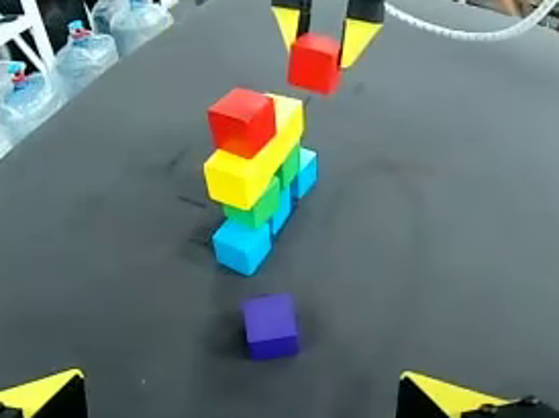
**Question:** What does the red cube at pixel column 241, row 119 measure across?
A) 7.9 centimetres
B) 4.0 centimetres
**Answer:** B)

**Question:** Let me know whether the purple cube at pixel column 268, row 315 exceeds 7 centimetres in width.
A) No
B) Yes
**Answer:** A)

**Question:** Depth reading at the green cube at pixel column 253, row 217?
A) 49.5 centimetres
B) 29.0 centimetres
**Answer:** B)

